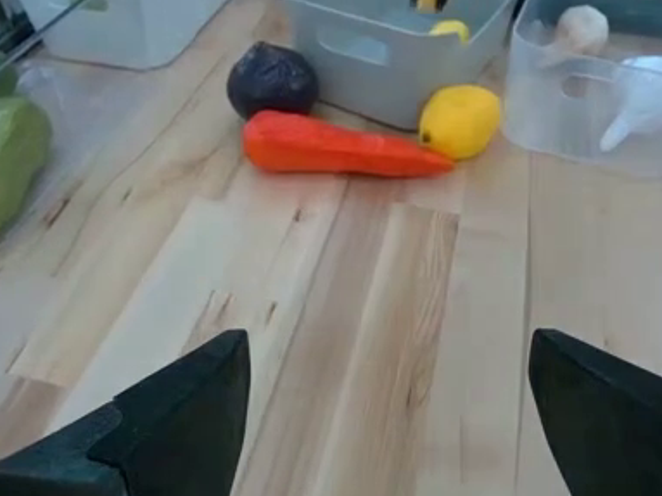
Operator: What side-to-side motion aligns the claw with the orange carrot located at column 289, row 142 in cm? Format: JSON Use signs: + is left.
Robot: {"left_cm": 4.4}
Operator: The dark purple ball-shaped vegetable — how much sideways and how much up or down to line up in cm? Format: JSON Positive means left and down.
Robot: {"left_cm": 5.6, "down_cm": -4.1}
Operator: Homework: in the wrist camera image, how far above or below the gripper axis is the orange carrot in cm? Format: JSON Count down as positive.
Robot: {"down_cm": -0.3}
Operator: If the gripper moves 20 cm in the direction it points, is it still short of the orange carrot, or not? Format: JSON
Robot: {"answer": true}
